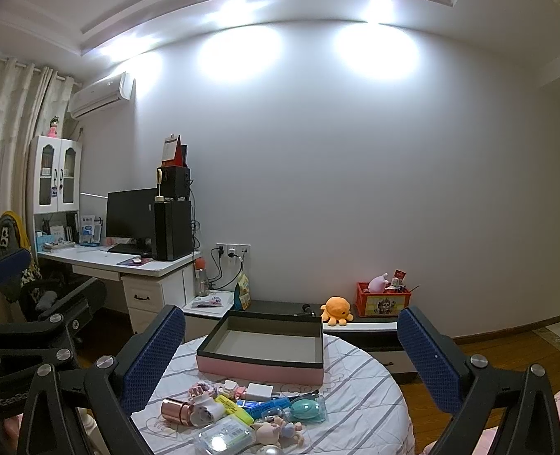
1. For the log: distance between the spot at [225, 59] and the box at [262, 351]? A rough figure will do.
Approx. 1962 mm
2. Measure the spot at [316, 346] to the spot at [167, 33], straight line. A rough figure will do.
Approx. 2434 mm
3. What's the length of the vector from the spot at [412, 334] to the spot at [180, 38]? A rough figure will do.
Approx. 2508 mm
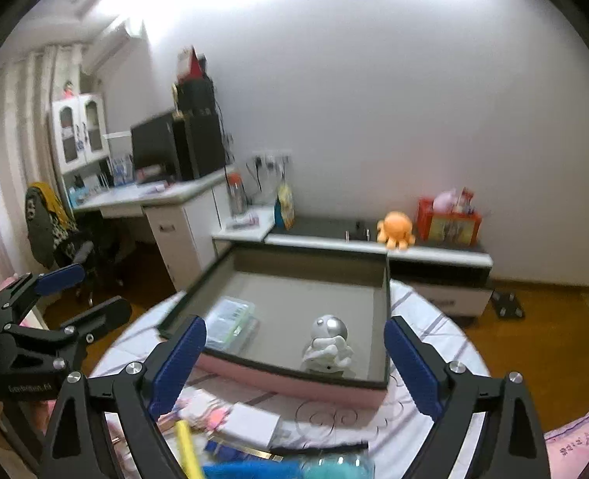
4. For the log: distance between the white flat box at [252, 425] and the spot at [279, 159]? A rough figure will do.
Approx. 1328 mm
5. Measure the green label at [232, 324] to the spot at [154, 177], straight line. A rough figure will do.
Approx. 1604 mm
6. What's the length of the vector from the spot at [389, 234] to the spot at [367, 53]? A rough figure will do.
Approx. 947 mm
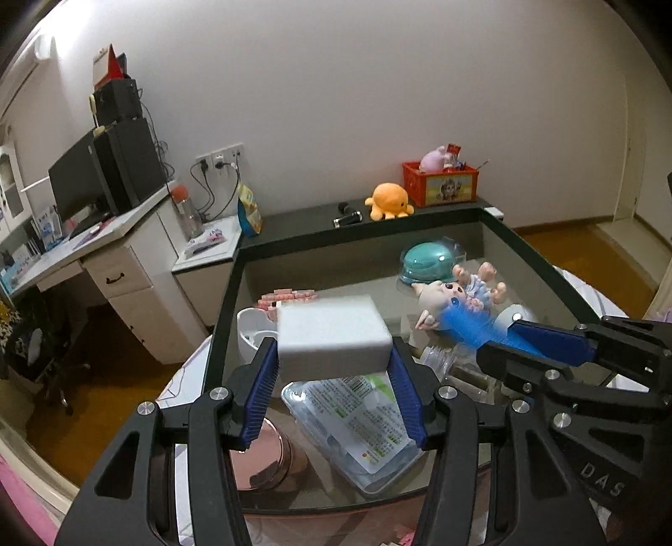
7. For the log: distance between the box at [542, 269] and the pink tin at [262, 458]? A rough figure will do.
Approx. 251 mm
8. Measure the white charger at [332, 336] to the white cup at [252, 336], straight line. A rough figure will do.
Approx. 85 mm
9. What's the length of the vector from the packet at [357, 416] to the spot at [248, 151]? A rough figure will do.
Approx. 1184 mm
